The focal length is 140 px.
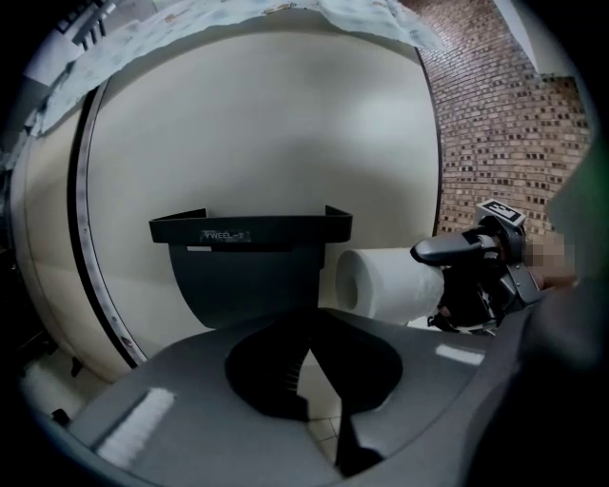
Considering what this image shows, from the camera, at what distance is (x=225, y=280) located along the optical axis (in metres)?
0.104

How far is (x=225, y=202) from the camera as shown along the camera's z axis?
0.184 metres

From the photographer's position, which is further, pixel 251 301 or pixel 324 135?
pixel 324 135

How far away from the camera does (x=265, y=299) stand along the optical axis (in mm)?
111

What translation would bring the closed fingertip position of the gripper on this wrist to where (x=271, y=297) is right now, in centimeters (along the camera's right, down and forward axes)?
(-3.6, -0.8, 0.2)

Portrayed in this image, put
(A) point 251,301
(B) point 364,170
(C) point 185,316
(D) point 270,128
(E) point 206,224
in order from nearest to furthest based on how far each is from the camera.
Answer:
(E) point 206,224 < (A) point 251,301 < (D) point 270,128 < (B) point 364,170 < (C) point 185,316

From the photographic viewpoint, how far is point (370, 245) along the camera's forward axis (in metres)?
0.218

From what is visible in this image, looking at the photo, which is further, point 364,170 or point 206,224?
point 364,170

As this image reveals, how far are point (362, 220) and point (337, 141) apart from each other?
121mm

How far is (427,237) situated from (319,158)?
0.244 m

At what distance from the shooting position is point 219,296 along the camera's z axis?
10.8 cm

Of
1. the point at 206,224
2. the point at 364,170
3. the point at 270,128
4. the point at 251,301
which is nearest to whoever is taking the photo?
the point at 206,224

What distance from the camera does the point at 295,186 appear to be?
0.187m

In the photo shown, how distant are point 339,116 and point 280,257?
0.214 metres

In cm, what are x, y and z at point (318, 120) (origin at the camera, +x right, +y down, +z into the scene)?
(1.7, -17.1, 16.6)

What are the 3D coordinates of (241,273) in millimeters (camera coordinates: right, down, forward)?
(-50, 25, 104)

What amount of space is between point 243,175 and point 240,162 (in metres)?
0.020

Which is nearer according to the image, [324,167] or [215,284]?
[215,284]

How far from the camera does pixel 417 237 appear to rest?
0.224 meters

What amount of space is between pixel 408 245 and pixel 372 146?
7.05 inches

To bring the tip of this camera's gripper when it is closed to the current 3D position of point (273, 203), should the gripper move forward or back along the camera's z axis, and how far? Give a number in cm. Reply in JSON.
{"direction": "forward", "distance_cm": 8.0}

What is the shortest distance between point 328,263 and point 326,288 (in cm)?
4.5

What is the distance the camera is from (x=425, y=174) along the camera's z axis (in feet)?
0.646

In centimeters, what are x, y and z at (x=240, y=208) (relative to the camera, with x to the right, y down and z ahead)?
(-9.2, -4.6, 18.8)

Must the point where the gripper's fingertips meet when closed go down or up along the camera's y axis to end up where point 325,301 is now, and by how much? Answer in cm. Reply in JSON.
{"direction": "down", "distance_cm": 5.0}

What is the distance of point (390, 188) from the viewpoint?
0.198 m

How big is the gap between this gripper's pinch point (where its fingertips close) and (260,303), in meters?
0.047
